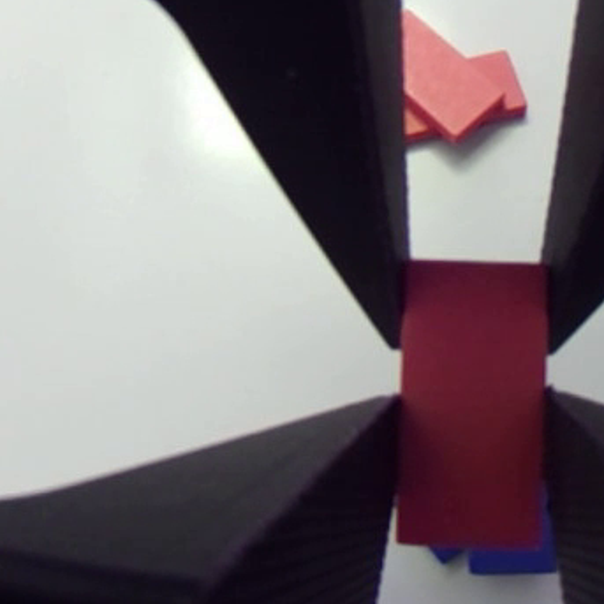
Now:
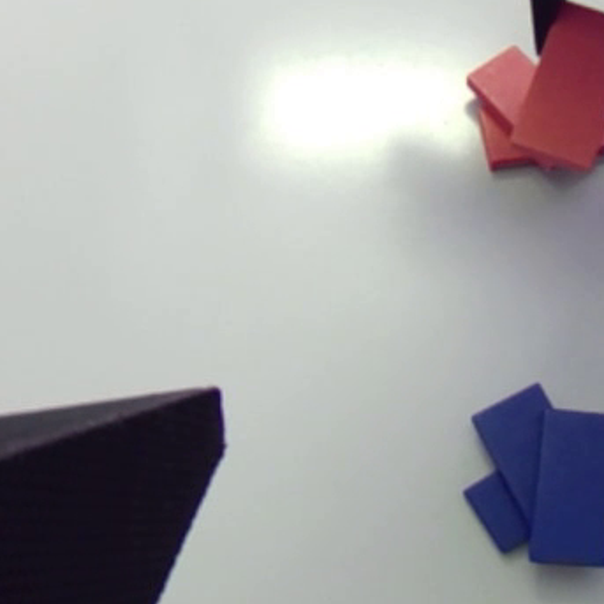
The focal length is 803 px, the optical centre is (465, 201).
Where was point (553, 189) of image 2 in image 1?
[459, 159]
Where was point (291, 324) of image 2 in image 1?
[191, 332]
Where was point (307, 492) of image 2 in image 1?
hidden
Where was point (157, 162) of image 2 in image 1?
[41, 172]
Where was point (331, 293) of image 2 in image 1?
[231, 293]
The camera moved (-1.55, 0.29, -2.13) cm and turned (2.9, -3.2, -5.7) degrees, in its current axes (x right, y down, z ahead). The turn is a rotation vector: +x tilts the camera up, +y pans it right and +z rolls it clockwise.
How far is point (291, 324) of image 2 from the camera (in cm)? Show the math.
In image 1: (191, 332)
Lens distortion: too large to triangulate
Estimated depth ≈ 23.2 cm
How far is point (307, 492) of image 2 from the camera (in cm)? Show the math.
In image 1: hidden, so can't triangulate
Estimated depth ≈ 21.2 cm
